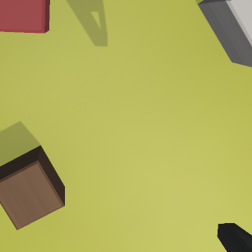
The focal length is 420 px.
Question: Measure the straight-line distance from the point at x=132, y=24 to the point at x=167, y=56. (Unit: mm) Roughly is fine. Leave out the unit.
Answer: 27

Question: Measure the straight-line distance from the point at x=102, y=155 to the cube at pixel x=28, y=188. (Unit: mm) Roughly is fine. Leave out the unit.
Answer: 52

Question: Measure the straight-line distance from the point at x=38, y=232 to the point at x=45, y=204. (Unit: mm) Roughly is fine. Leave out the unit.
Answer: 44

